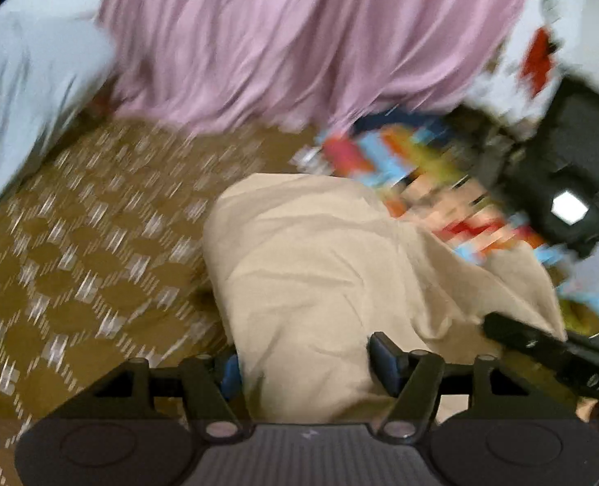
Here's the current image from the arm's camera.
Estimate the camera's range to the brown patterned cover located at [83, 247]. In inches, please. -> 13.6 inches
What distance separates the beige garment located at [320, 279] from the camera in inches? -> 6.3 inches
So how far away from us is pixel [73, 335] in this picture in inches? -> 9.5 inches
Now find how far pixel [472, 110] is from the brown patterned cover located at [83, 247]. In inches, please. -> 57.1 inches
